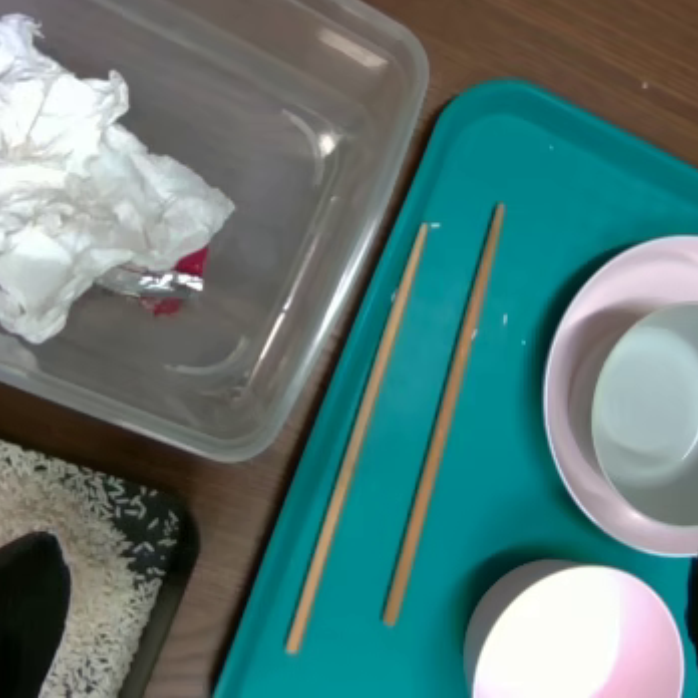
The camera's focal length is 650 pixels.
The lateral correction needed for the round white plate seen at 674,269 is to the right.
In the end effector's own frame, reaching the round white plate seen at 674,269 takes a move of 17.5 cm right, 6.2 cm down and 29.7 cm forward.
